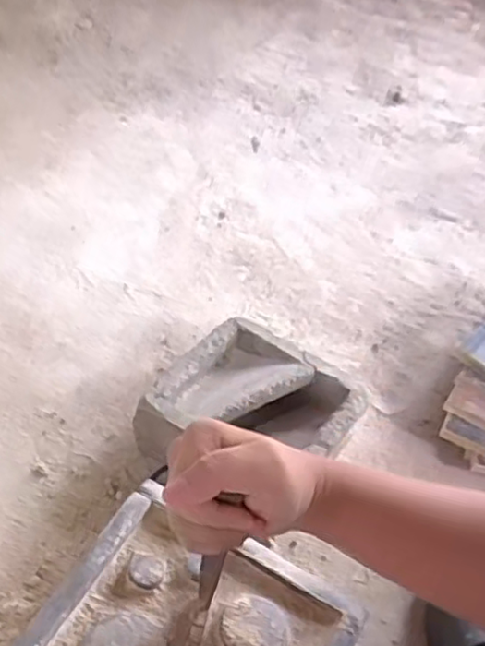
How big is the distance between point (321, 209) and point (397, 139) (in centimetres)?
28.5

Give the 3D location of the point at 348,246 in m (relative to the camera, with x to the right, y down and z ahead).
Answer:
(0.157, -0.103, 1.111)

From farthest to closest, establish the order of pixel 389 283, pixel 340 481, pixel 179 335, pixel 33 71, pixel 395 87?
pixel 395 87 → pixel 33 71 → pixel 389 283 → pixel 179 335 → pixel 340 481

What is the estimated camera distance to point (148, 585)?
533 mm

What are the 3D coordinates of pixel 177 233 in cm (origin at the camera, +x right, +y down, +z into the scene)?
(-10.5, -12.3, 103.8)

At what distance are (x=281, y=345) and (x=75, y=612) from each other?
405 millimetres

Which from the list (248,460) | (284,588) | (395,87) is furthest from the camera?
(395,87)

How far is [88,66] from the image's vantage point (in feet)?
4.284

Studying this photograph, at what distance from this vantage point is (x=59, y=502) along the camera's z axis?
69.7 cm

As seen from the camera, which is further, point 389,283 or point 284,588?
point 389,283

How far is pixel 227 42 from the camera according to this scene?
4.741ft

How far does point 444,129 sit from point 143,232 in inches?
27.20

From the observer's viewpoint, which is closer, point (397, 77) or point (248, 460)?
point (248, 460)

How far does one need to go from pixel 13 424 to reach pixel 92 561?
0.924ft

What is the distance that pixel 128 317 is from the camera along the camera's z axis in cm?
91.3

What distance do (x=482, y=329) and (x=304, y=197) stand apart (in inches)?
16.11

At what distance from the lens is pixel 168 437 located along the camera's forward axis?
0.705 meters

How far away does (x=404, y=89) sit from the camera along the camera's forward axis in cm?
150.4

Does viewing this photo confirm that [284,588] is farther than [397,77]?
No

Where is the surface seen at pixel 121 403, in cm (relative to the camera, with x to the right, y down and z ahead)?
(-15.5, 10.5, 80.9)

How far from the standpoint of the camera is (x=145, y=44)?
1393mm

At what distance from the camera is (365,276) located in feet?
3.513

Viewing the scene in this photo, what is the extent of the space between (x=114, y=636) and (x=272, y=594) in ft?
0.501
